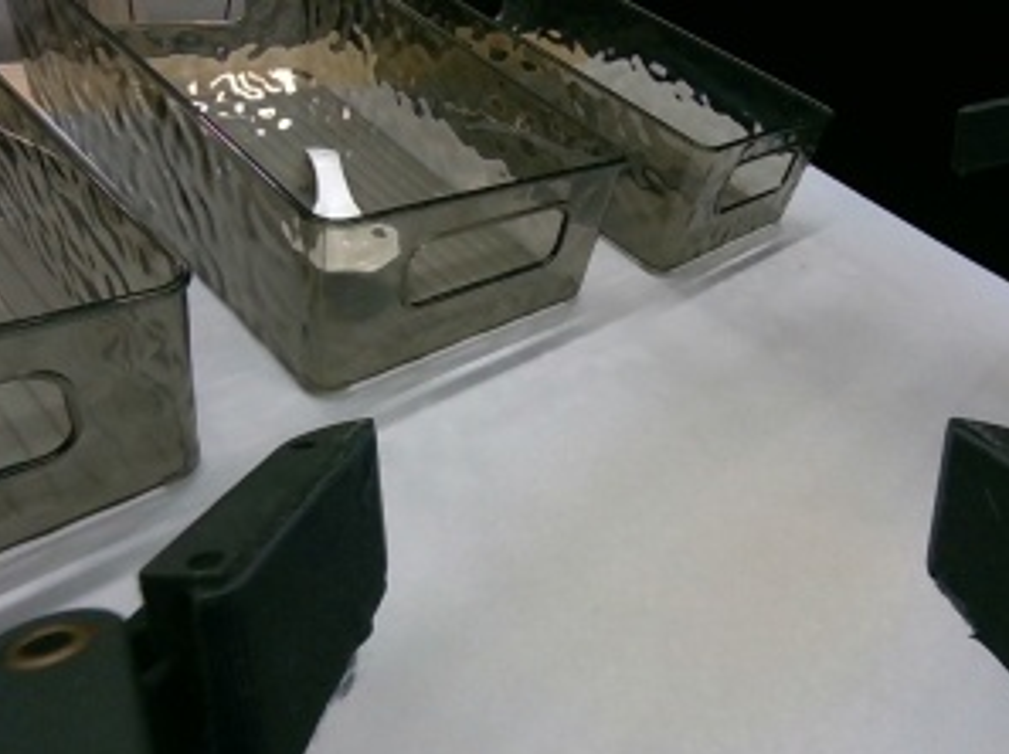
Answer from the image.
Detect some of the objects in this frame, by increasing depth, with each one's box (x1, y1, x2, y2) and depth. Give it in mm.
white plastic object: [306, 146, 401, 272]; 234 mm
gray transparent plastic bin: [408, 0, 832, 272]; 360 mm
gray transparent plastic bin: [10, 0, 622, 391]; 382 mm

